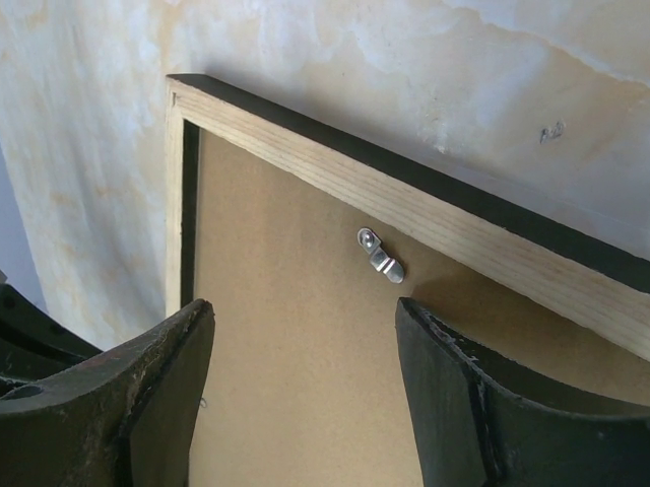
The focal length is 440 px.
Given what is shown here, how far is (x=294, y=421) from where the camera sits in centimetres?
21.7

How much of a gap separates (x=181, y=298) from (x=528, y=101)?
7.74 inches

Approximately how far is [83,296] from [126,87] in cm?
24.9

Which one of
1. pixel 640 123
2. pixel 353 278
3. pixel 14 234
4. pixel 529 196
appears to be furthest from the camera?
pixel 14 234

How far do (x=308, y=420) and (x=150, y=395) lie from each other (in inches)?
5.27

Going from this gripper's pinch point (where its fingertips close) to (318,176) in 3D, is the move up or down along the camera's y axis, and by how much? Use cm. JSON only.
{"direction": "up", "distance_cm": 4.4}

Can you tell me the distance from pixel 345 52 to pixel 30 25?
0.996 feet

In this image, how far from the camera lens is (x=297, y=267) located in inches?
7.24

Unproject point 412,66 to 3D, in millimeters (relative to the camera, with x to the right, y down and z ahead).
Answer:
(27, -55, 137)

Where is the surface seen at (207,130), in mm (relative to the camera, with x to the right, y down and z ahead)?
(-54, -52, 199)

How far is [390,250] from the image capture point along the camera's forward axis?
151mm

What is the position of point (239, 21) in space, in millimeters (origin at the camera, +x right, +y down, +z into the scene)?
(-36, -92, 181)

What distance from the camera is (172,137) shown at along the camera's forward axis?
203mm

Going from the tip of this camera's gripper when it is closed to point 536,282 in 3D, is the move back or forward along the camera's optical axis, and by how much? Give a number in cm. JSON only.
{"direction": "back", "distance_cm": 3.5}

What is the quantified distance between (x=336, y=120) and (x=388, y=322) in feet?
0.250

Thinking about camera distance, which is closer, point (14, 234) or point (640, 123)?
point (640, 123)

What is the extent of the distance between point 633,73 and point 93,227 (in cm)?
36.2

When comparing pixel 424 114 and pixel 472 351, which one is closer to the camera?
pixel 472 351

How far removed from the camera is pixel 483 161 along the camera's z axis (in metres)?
0.131

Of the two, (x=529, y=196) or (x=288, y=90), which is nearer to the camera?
(x=529, y=196)

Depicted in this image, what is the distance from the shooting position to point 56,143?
0.357 meters

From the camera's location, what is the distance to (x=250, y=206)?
19.4 cm

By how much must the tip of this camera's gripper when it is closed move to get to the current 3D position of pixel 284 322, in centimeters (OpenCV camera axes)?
(-1.1, 1.4, 5.1)

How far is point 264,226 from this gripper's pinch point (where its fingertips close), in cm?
5.5

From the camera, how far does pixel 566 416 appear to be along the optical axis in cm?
5.3

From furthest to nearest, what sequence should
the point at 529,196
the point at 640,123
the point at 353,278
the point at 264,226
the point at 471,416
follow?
the point at 264,226, the point at 353,278, the point at 529,196, the point at 640,123, the point at 471,416

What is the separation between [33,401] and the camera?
6.5 cm
